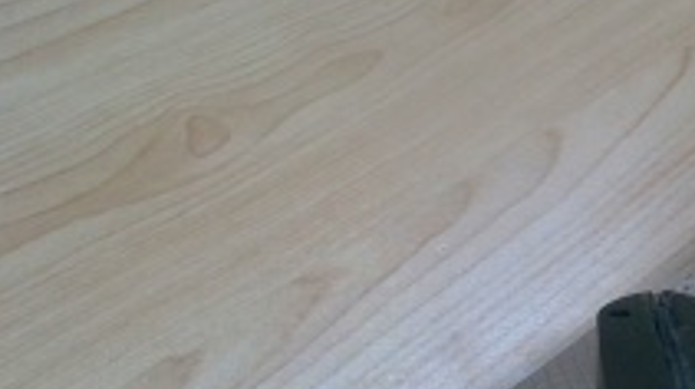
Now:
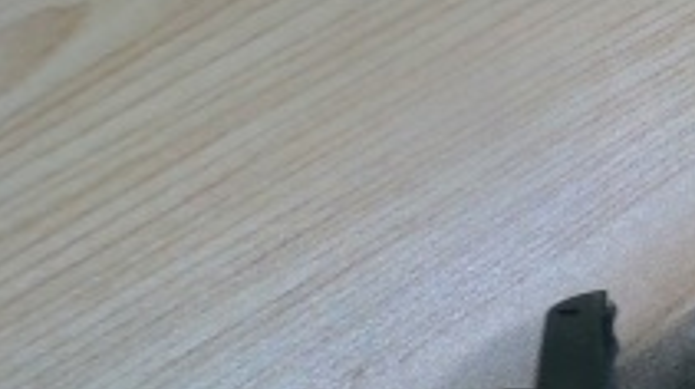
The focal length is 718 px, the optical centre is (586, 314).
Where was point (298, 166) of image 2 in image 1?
out of view
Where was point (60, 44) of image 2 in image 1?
out of view
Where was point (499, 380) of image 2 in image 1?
out of view
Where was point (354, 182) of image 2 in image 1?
out of view
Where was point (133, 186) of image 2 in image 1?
out of view
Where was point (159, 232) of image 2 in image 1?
out of view
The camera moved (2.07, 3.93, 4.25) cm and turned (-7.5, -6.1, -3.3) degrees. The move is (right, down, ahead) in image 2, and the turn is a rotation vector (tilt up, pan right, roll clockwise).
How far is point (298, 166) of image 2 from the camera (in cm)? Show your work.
Match in image 1: out of view, so can't triangulate
Estimated depth ≈ 12.4 cm
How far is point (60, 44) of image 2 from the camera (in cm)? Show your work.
Match in image 1: out of view, so can't triangulate
Estimated depth ≈ 12.9 cm
